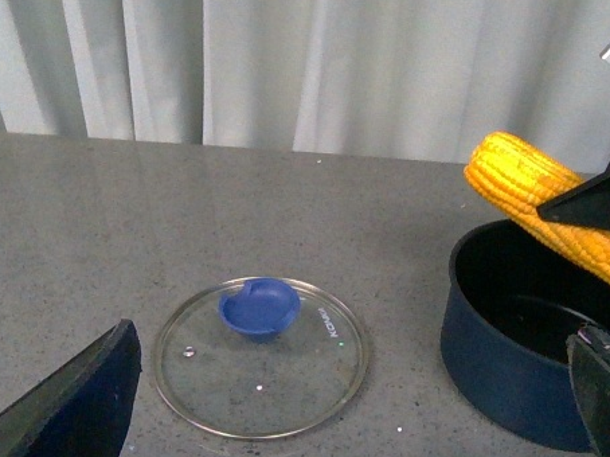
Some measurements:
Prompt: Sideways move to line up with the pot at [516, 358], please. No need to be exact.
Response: right 12cm

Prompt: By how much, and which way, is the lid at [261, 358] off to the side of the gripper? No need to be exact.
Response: left 4cm

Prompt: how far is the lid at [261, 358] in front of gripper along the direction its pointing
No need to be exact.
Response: approximately 24cm

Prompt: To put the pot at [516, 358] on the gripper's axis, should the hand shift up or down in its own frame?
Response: down

